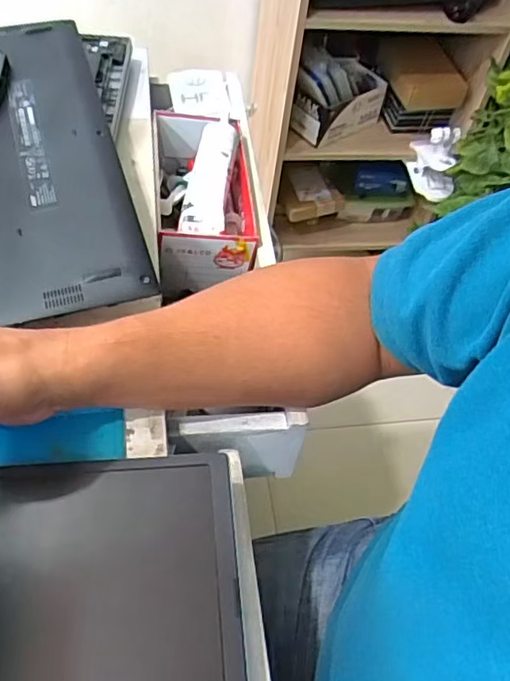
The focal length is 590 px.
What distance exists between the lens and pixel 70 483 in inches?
14.49

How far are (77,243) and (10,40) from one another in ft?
0.871

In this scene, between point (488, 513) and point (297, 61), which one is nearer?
point (488, 513)

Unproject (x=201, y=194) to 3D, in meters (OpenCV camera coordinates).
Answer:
(-0.052, -0.142, 0.572)

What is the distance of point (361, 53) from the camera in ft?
4.015

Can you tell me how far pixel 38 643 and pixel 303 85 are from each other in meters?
1.028

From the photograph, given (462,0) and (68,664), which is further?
(462,0)

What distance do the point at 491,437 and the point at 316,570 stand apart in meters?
0.284

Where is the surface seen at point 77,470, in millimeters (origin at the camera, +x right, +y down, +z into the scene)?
(-112, 82, 370)

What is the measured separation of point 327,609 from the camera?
496 millimetres

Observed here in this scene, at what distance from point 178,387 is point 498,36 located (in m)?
1.022

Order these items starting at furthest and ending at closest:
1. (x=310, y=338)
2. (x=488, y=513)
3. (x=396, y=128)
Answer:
(x=396, y=128) → (x=310, y=338) → (x=488, y=513)

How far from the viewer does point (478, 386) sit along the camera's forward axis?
0.319 metres

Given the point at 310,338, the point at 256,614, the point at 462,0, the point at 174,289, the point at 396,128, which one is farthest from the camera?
the point at 396,128

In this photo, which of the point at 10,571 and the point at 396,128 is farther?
the point at 396,128

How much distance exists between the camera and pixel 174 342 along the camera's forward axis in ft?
1.203

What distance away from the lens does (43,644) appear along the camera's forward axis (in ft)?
1.306

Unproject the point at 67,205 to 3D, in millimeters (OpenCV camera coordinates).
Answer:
(-145, -104, 453)

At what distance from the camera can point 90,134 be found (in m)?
0.503

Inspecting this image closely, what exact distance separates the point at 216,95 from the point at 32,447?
484 mm

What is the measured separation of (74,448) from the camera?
386 millimetres

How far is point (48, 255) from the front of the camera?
0.424 meters

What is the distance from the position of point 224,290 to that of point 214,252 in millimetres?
138
